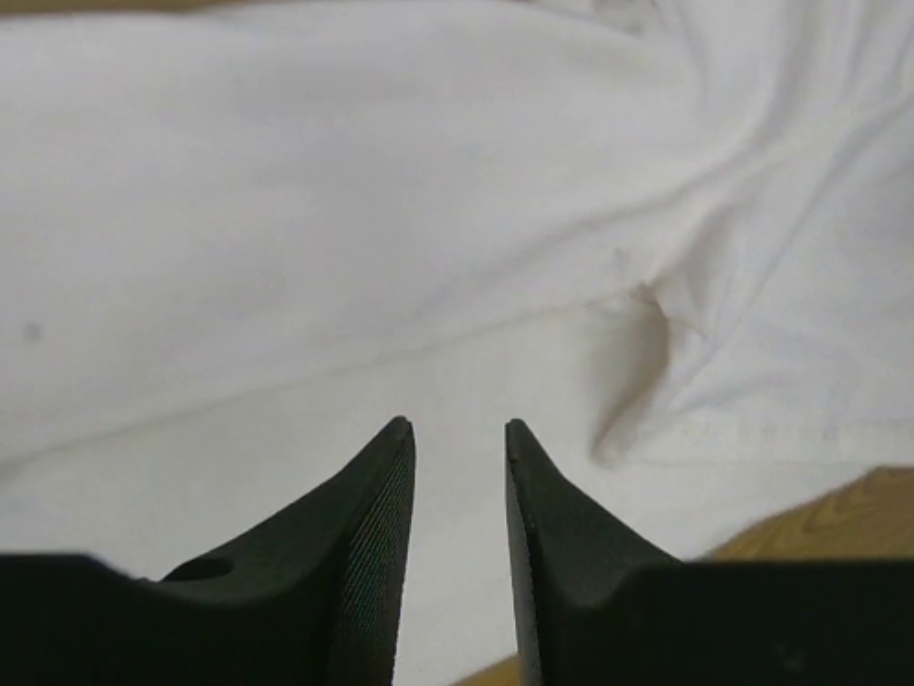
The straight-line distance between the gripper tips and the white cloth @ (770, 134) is 19.2 centimeters.
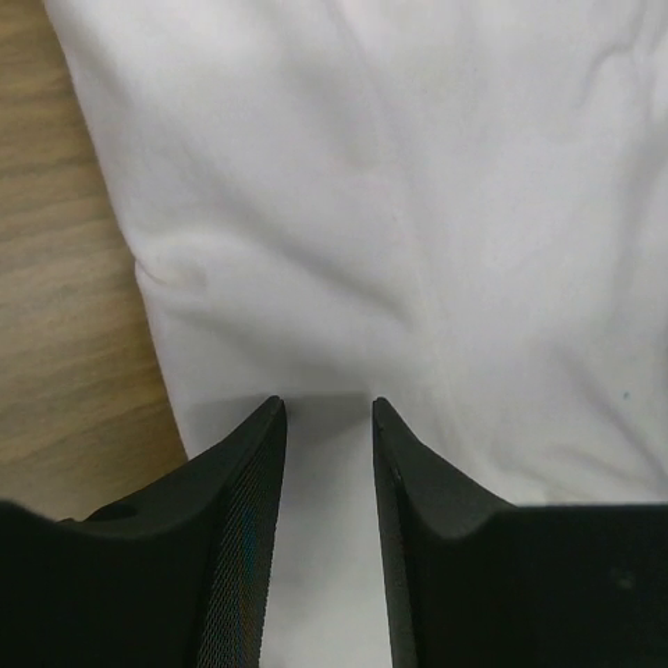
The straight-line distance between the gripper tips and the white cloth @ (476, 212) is 7.3 centimeters.
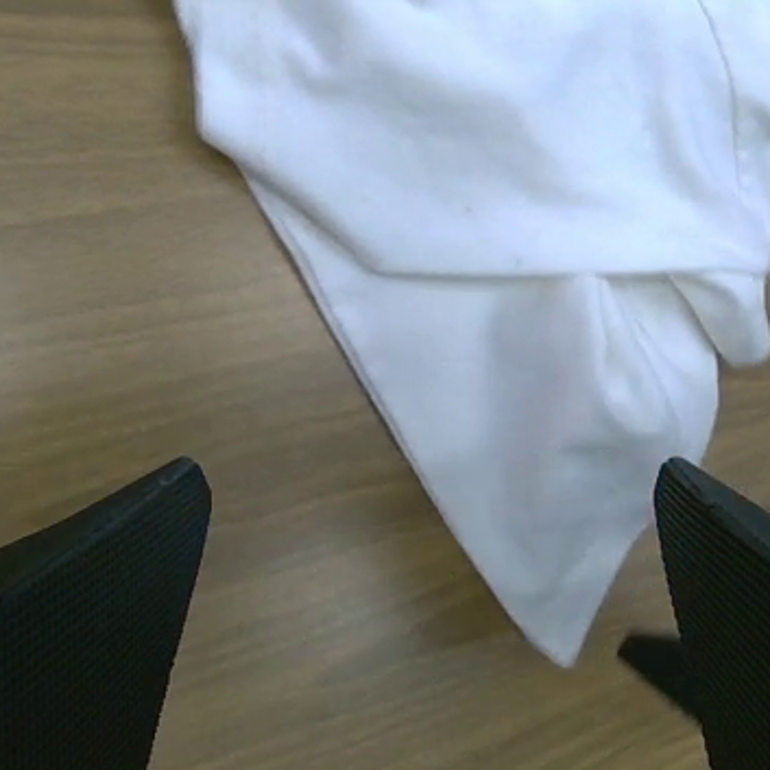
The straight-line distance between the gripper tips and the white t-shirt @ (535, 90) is 15.2 centimeters.
